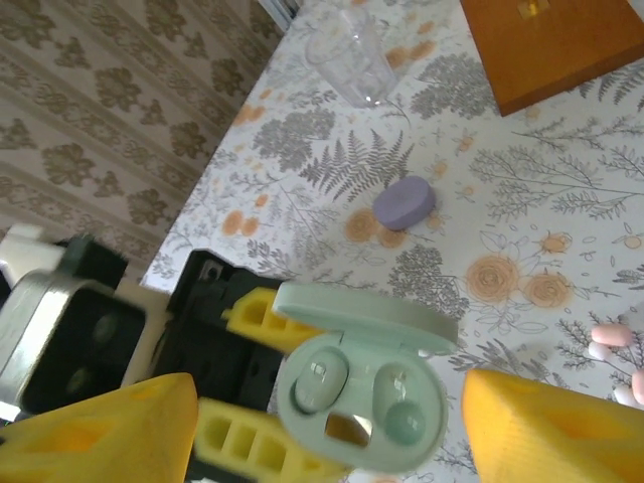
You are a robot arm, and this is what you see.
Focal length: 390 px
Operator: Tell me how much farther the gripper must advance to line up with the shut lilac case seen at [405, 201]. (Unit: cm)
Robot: 28.1 centimetres
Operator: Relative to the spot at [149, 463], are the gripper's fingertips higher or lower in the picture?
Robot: higher
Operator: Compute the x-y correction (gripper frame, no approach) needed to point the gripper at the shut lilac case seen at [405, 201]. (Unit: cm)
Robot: right by 7.6 centimetres, down by 5.1 centimetres
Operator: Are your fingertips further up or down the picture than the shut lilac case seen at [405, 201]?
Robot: down
